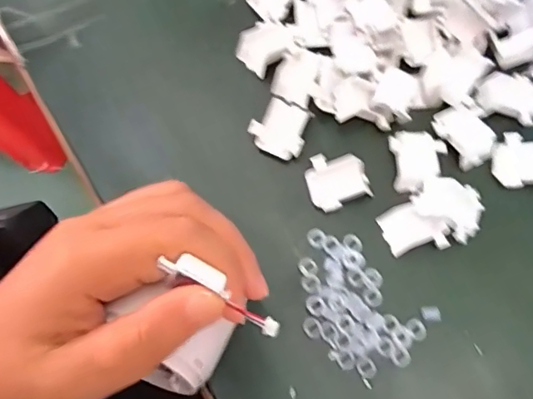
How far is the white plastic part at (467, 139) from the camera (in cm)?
29.6
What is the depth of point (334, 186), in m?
0.28
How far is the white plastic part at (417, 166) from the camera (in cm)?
28.8
